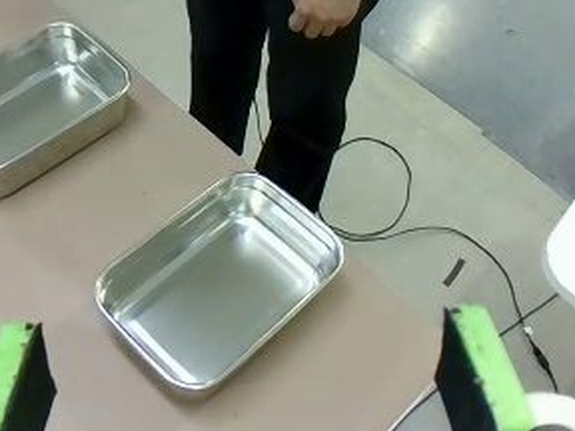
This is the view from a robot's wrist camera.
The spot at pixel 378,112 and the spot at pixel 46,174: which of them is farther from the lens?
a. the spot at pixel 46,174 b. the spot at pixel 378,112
b.
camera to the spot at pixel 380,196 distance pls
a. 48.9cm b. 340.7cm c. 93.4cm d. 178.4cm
d.
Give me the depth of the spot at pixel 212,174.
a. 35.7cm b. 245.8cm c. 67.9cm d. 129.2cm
c.
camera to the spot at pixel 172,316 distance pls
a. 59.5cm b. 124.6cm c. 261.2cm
a.
